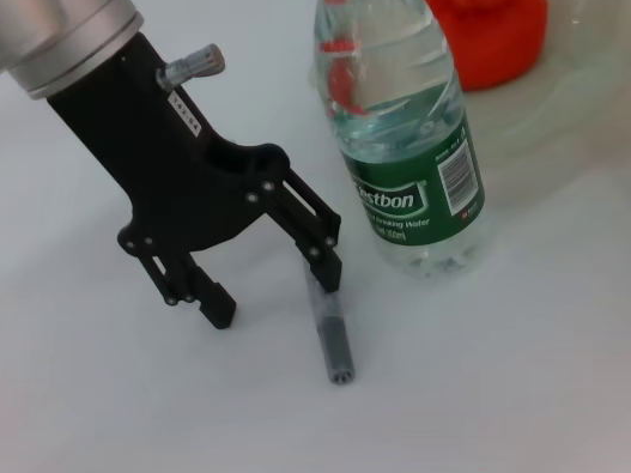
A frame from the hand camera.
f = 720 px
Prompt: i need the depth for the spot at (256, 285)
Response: Looks like 38.8 centimetres.

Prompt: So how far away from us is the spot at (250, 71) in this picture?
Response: Close to 55.5 centimetres.

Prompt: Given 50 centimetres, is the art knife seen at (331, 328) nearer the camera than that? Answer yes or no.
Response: yes

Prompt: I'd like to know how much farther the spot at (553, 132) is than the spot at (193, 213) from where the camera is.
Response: About 8.8 centimetres.

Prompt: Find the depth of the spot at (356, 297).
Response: Around 35.8 centimetres.

